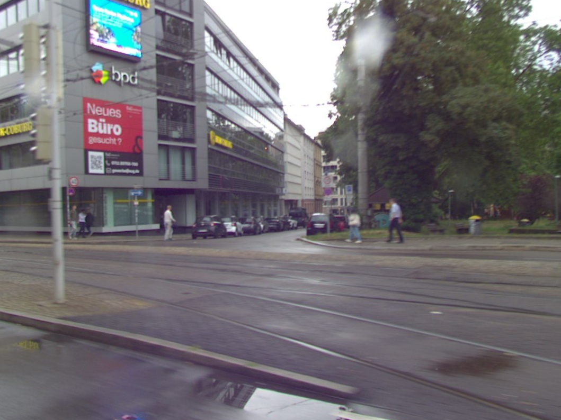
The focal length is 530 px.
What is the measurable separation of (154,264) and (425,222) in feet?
53.8

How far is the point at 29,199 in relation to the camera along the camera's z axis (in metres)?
37.0

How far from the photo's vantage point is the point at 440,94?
26.6 metres

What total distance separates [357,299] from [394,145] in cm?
1895

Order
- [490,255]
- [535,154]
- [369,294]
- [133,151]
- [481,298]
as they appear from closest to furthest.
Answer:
[481,298] → [369,294] → [490,255] → [133,151] → [535,154]

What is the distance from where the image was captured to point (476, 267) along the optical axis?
14.5 m

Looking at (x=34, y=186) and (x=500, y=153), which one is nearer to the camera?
(x=500, y=153)

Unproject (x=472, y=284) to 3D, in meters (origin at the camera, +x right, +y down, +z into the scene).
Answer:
(4.24, 1.60, 12.13)

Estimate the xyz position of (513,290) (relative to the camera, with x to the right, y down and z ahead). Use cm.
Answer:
(477, 161, 1133)

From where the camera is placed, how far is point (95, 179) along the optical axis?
3122cm

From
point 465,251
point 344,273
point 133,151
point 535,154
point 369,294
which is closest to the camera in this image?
point 369,294

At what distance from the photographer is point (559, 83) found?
3493 cm

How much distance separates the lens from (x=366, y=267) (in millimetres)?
15623

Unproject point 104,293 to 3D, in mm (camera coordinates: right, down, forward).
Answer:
(-3573, 1652, 10472)

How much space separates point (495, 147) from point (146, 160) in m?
20.9

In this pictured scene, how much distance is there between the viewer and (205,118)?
1566 inches

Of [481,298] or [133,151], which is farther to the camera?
[133,151]

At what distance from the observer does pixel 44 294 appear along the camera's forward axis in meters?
10.3

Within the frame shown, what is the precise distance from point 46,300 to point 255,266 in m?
7.81

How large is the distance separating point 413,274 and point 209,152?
92.0ft

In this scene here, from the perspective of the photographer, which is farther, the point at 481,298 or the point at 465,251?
the point at 465,251

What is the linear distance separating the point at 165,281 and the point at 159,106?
84.2 feet

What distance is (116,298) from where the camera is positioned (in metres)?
9.95
